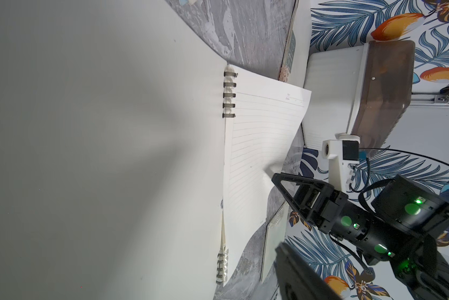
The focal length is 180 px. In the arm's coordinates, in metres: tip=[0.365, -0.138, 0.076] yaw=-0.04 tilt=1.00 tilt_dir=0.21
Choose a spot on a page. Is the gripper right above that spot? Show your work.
Page: at (271, 103)
Where the gripper would land: (141, 213)
Gap right in the image ≈ 0.244 m
Gap up in the image ≈ 0.070 m
Image right, in the arm's axes = (cos(yaw), sin(yaw)) = (cos(-0.04), sin(-0.04)) = (0.999, -0.040)
Image up, in the arm's axes = (-sin(yaw), cos(yaw)) = (0.040, 0.999)
Move = gap right × image right + gap up × image up = 0.244 × (0.999, -0.040) + 0.070 × (0.040, 0.999) = (0.247, 0.060) m
Goal = tip + move = (0.365, -0.138) + (0.247, 0.060) = (0.612, -0.078) m
Distance to move = √(0.247² + 0.060²) = 0.254 m
Lined up (within 0.02 m)? 0.254 ≥ 0.02, so no
